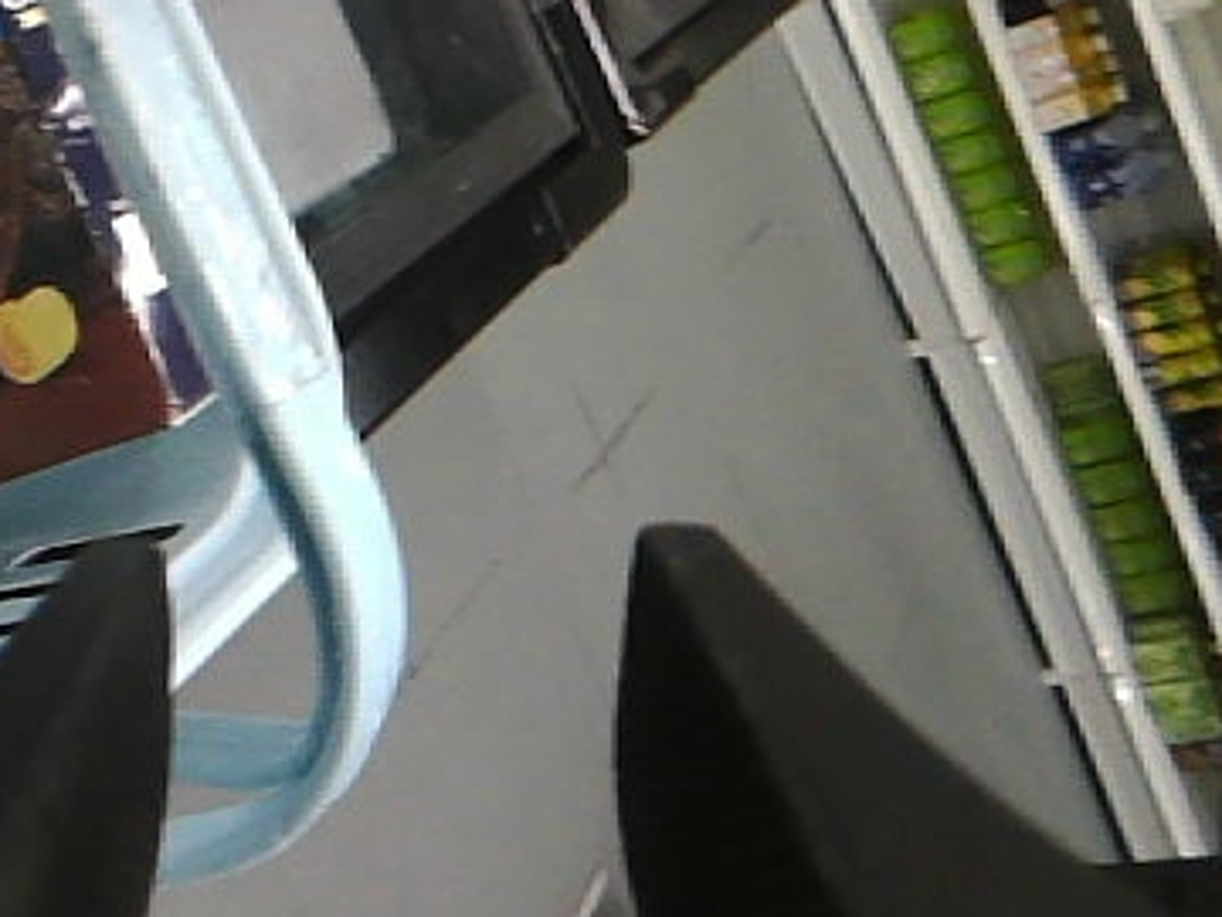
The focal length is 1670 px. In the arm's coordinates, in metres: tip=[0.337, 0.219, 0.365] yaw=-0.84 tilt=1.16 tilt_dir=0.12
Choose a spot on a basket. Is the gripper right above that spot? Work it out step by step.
Basket: at (178, 198)
Where the gripper would land: left of the picture
Gap right in the picture: about 0.013 m
Gap up in the picture: about 0.054 m
Picture right, in the arm's axes = (cos(yaw), sin(yaw)) = (cos(-0.84), sin(-0.84)) = (0.667, -0.745)
Picture up, in the arm's axes = (-sin(yaw), cos(yaw)) = (0.745, 0.667)
Move = gap right * picture right + gap up * picture up = 0.013 * (0.667, -0.745) + 0.054 * (0.745, 0.667) = (0.049, 0.026) m
Target = tip + move = (0.337, 0.219) + (0.049, 0.026) = (0.386, 0.245) m
Length of the move = sqrt(0.049^2 + 0.026^2) = 0.055 m
Lined up (within 0.02 m)? 0.055 >= 0.02, so no
